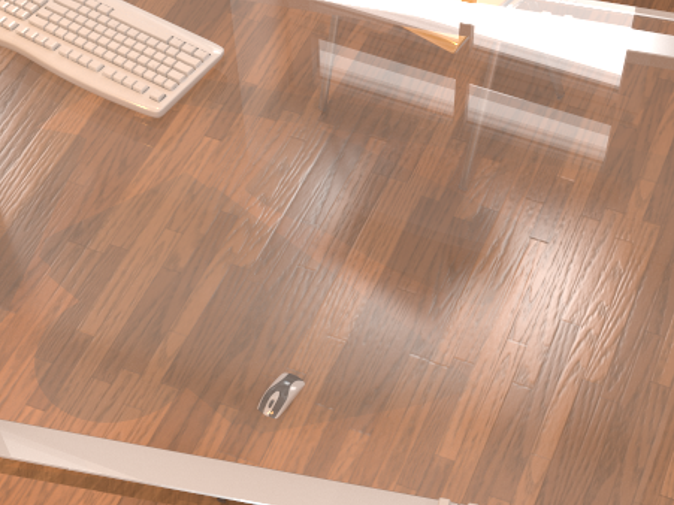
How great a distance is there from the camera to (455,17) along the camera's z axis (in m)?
2.33

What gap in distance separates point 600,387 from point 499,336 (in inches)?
6.4

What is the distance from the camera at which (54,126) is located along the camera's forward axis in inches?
85.6

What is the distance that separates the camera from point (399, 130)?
7.08 ft

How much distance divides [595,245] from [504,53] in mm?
437

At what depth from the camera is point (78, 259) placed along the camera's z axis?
2.00 meters

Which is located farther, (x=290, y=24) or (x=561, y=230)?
(x=290, y=24)

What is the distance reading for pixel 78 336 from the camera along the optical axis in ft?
6.27

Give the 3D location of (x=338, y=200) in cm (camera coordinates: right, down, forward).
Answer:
(0, -8, 206)

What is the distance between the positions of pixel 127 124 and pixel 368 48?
423 mm

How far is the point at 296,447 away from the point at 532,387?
1.12ft

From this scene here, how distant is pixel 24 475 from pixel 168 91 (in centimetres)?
68

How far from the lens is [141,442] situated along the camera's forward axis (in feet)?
5.90

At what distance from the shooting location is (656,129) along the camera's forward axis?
215 centimetres

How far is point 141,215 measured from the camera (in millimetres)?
2050

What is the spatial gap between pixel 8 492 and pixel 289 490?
104 centimetres

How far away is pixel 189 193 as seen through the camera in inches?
81.8

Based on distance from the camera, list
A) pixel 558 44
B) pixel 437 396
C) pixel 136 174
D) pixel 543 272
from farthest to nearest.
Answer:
pixel 558 44 > pixel 136 174 > pixel 543 272 > pixel 437 396

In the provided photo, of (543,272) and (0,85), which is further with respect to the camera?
(0,85)

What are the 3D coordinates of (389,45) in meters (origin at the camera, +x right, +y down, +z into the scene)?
(0.09, -0.35, 2.28)

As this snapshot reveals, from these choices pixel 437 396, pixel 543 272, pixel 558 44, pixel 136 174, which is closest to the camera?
pixel 437 396

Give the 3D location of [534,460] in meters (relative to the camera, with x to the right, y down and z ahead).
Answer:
(0.27, 0.28, 1.76)

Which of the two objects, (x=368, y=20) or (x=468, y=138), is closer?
(x=468, y=138)
